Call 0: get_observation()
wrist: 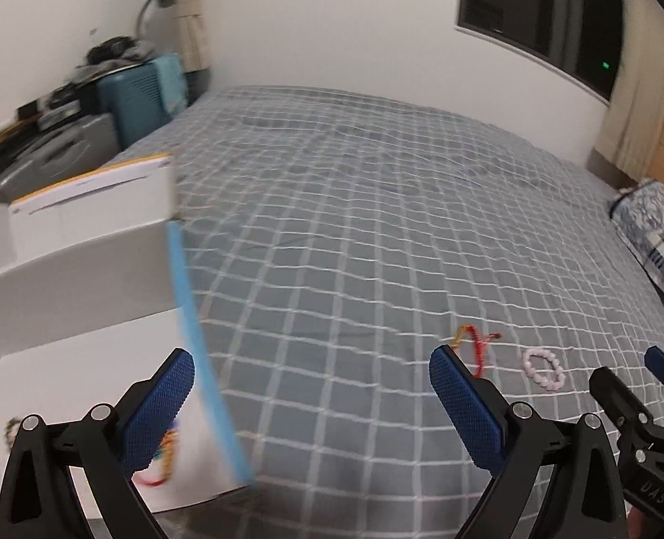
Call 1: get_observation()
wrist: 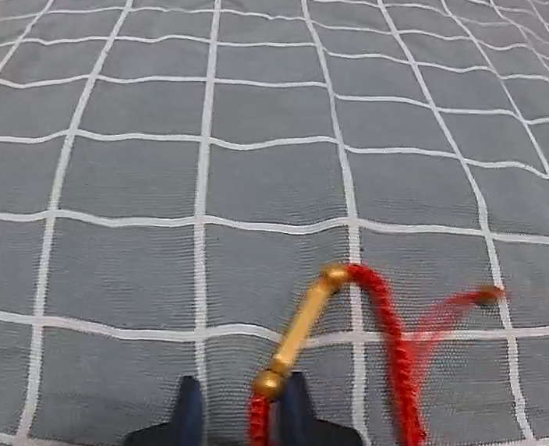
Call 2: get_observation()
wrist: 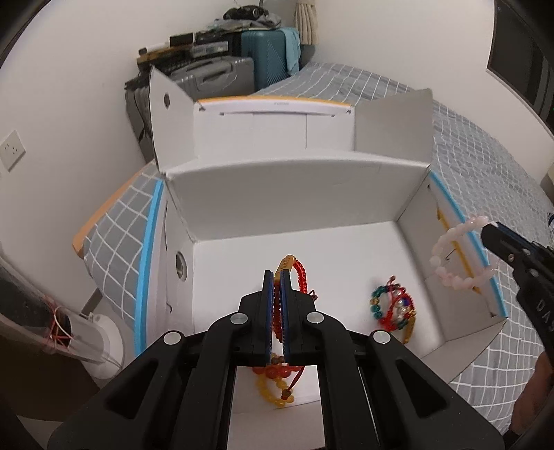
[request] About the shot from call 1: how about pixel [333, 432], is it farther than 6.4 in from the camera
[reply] no
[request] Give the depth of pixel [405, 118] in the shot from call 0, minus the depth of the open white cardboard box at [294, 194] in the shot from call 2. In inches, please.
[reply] 25.6 in
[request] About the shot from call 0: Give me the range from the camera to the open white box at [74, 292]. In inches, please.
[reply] 8.5 in
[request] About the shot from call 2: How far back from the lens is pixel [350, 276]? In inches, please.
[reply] 10.3 in
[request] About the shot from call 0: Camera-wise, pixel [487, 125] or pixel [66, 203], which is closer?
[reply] pixel [66, 203]
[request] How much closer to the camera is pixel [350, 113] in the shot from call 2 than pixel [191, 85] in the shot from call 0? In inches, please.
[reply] 21.5 in
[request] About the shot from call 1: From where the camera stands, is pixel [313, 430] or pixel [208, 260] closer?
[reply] pixel [313, 430]
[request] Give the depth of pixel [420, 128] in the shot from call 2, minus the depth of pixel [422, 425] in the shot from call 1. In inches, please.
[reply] 4.8 in
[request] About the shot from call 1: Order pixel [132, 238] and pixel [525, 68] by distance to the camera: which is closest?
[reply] pixel [132, 238]
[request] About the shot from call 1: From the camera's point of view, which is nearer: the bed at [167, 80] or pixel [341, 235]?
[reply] pixel [341, 235]
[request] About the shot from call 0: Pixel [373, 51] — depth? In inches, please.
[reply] 33.6 in
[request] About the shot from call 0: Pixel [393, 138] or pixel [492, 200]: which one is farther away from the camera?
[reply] pixel [393, 138]
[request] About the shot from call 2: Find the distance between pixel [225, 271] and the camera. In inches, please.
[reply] 10.1 in
